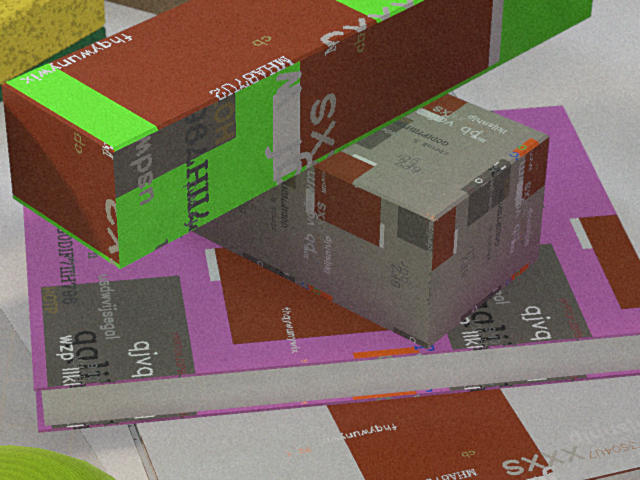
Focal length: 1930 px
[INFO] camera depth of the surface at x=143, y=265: 22.5 inches.
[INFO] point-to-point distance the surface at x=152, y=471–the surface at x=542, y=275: 5.1 inches.
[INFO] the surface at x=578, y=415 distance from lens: 21.4 inches.
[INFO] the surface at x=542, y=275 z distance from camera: 22.4 inches.
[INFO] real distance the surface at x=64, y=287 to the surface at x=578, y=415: 6.0 inches.
